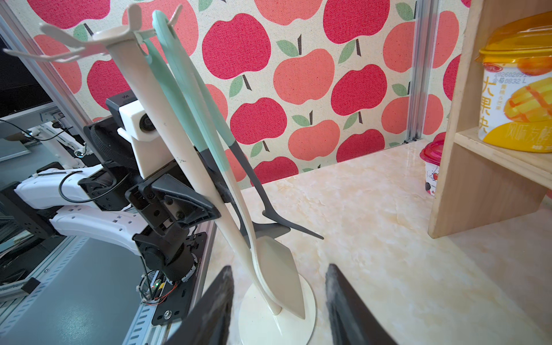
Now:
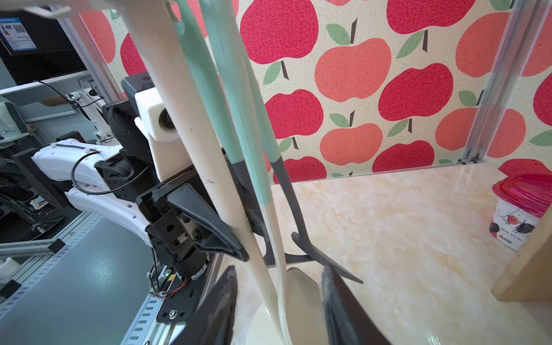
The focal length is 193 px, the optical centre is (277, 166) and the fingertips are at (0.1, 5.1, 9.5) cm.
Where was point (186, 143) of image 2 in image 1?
[162, 135]
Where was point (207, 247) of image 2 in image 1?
[189, 222]
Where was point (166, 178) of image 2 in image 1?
[148, 175]
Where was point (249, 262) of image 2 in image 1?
[221, 220]
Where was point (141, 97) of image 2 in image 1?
[124, 109]
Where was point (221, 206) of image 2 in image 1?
[195, 181]
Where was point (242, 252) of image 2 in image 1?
[214, 210]
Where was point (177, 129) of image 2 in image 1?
[155, 125]
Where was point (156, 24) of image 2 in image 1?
[133, 57]
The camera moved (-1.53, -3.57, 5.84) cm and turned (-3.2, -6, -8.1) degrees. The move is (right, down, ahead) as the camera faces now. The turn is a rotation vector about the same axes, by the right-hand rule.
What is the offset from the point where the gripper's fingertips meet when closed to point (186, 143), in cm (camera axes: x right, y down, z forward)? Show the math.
Match in image 1: (162, 135)
Lens distortion: small
Corrected for the turn = (162, 135) rotated by (3.2, 6, 8.1) degrees = (192, 112)
Disparity in y = 112 - 143 = -31 px
Pixels from centre = 112 - 166 = -54 px
Depth = (focal length * move down - pixels from centre * move ahead) / disparity = (193 * (-3.57) - (-54) * 5.84) / (-31) = (-689.01 - (-315.36)) / (-31) = -373.65 / (-31) = 12.1 cm
Right of the camera = (x - centre x) * depth / focal length = (186 - 277) * 12.1 / 193 = -5.7 cm
Down from the camera = (y - centre y) * depth / focal length = (143 - 166) * 12.1 / 193 = -1.4 cm
Offset = (right, down, depth) - fingertips = (-5.7, -1.4, 12.1) - (0.1, 5.1, 9.5) = (-5.8, -6.5, 2.6) cm
Between the fingers? no
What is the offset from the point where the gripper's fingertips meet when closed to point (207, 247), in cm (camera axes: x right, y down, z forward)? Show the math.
Match in image 1: (189, 222)
Lens distortion: small
Corrected for the turn = (189, 222) rotated by (3.2, 6, 8.1) degrees = (207, 198)
Disparity in y = 198 - 247 = -49 px
Pixels from centre = 198 - 166 = 32 px
Depth = (focal length * move down - pixels from centre * move ahead) / disparity = (193 * (-3.57) - 32 * 5.84) / (-49) = (-689.01 - 186.88) / (-49) = -875.89 / (-49) = 17.9 cm
Right of the camera: about -6.5 cm
Down from the camera: about 7.1 cm
Offset = (right, down, depth) - fingertips = (-6.5, 7.1, 17.9) - (0.1, 5.1, 9.5) = (-6.6, 2.0, 8.4) cm
Between the fingers? no
